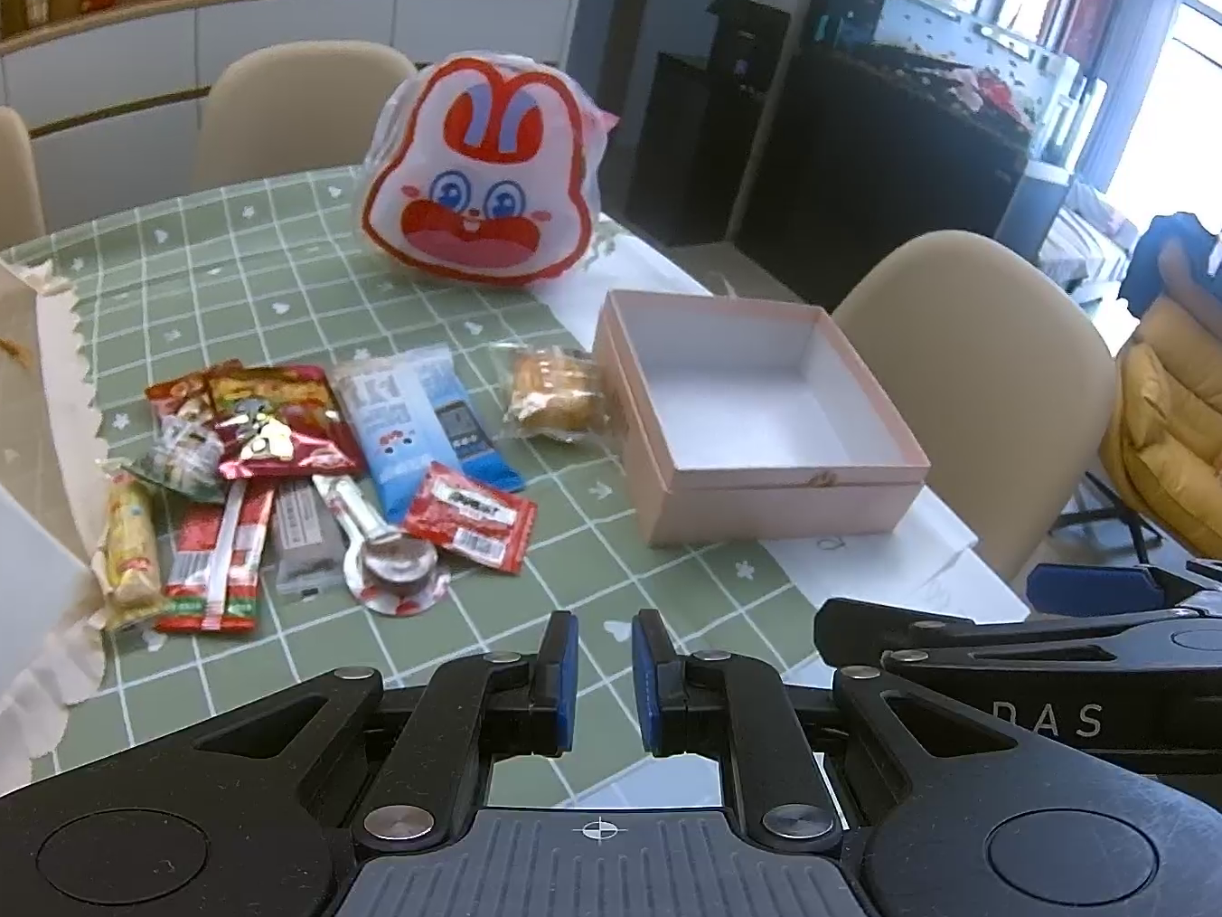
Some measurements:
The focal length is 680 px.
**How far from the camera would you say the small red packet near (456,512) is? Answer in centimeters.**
Approximately 40.9 cm.

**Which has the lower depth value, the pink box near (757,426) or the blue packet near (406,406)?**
The blue packet.

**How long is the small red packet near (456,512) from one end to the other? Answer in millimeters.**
Approximately 75 mm.

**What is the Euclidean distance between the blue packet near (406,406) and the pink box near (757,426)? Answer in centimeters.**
Approximately 27.6 cm.

